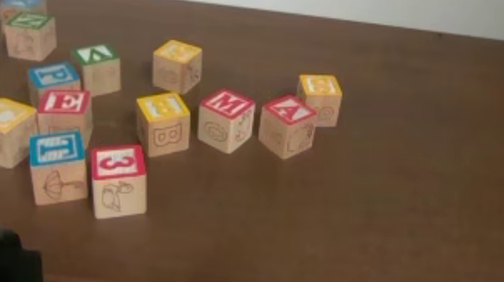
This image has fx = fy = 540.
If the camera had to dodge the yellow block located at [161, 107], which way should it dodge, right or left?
Right
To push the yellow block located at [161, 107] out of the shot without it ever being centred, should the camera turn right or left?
Right
